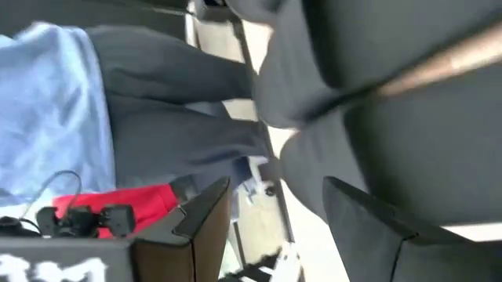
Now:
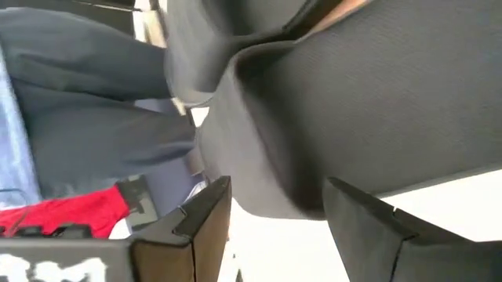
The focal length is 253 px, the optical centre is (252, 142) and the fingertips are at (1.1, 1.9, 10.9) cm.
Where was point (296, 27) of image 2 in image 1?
[387, 78]
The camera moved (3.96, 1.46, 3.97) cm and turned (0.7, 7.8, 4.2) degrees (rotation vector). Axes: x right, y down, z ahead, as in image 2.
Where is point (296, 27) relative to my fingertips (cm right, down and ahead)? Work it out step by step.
In image 1: (387, 78)
Lens distortion: small
Corrected for the turn = (387, 78) rotated by (-0.7, -7.8, -4.2) degrees = (341, 77)
Disparity in y = 77 - 27 = 50 px
Pixels from centre = 77 - 142 = -65 px
Depth = (focal length * move down - pixels from centre * move ahead) / disparity = (253 * 1.46 - (-65) * 3.97) / 50 = (369.38 - (-258.05)) / 50 = 627.43 / 50 = 12.5 cm
Right of the camera = (x - centre x) * depth / focal length = (296 - 252) * 12.5 / 253 = 2.2 cm
Down from the camera = (y - centre y) * depth / focal length = (27 - 142) * 12.5 / 253 = -5.7 cm
Offset = (right, down, depth) - fingertips = (2.2, -5.7, 12.5) - (1.1, 1.9, 10.9) = (1.1, -7.6, 1.6) cm
If I closed now, would that point be between the fingertips? no
